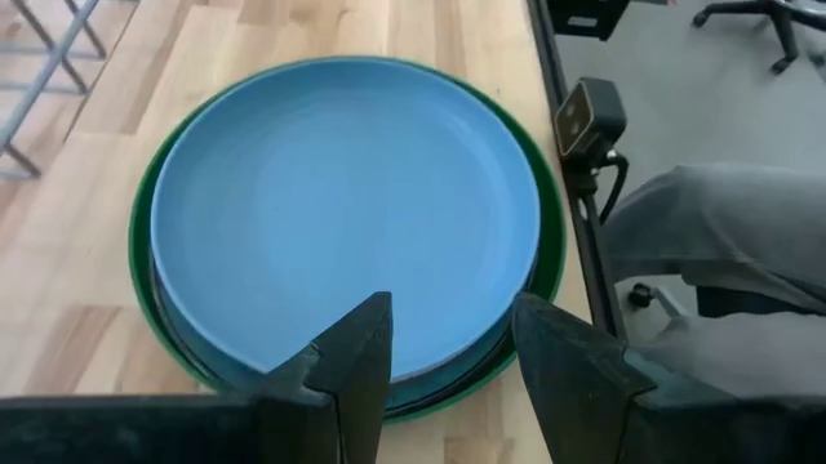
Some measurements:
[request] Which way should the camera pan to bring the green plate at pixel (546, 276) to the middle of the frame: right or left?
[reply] right
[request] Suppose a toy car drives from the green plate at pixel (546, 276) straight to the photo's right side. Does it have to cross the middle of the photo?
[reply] no
